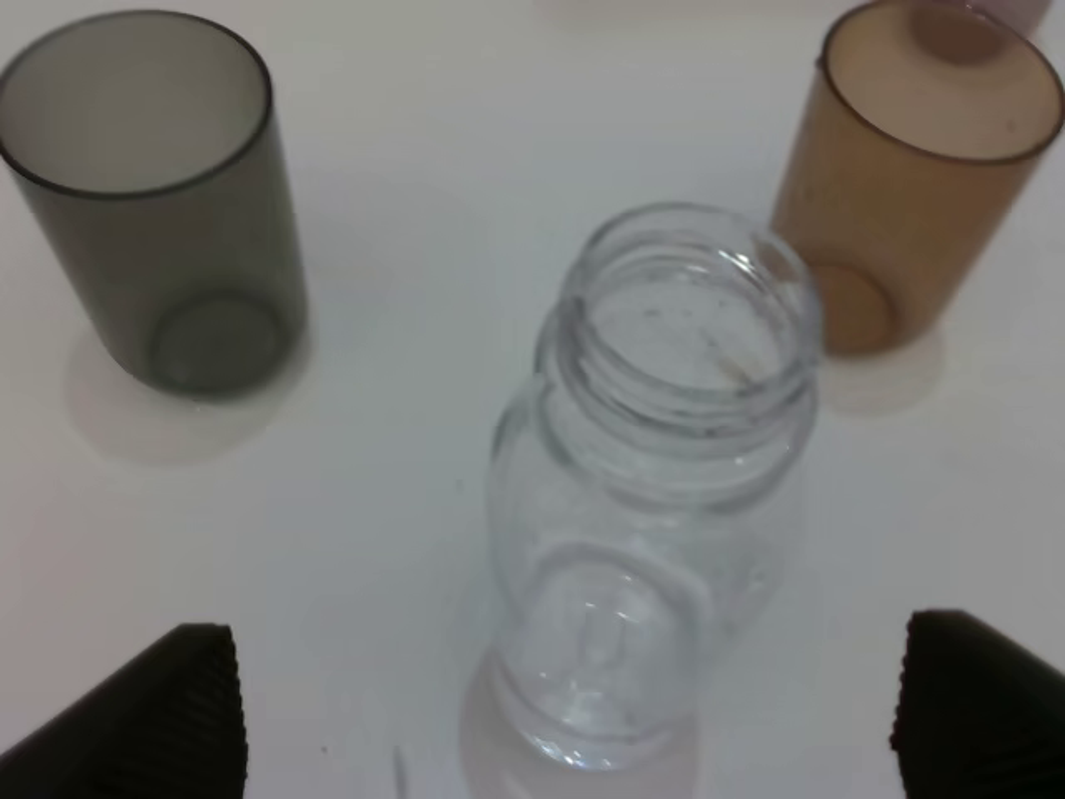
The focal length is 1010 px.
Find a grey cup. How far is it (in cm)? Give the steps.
Location: (160, 200)
Endpoints: (41, 228), (287, 186)
Apparent size = √((287 - 41)² + (228 - 186)²) = 250 px
Actual size ≈ 6.0 cm
Distance from the camera = focal length · actual size / apparent size = 1010 · 6.0 / 250 = 24.2 cm
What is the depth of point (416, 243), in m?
0.35
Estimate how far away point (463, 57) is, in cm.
40.8
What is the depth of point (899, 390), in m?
0.33
